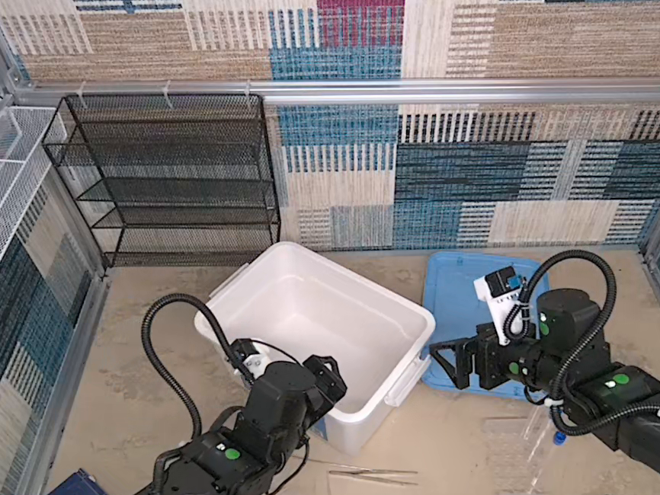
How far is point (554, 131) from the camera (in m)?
1.077
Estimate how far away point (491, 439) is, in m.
0.946
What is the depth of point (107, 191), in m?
1.108
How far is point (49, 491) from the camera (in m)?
0.898
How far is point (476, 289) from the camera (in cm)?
74.7
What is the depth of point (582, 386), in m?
0.612
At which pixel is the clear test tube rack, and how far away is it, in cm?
(520, 474), 90.9 cm
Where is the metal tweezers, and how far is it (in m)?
(378, 474), 0.918 m
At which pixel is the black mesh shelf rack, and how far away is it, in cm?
(136, 166), 110.6 cm
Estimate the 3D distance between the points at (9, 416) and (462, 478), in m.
0.734
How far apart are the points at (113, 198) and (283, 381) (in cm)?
70.1
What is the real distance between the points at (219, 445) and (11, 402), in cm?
54.2
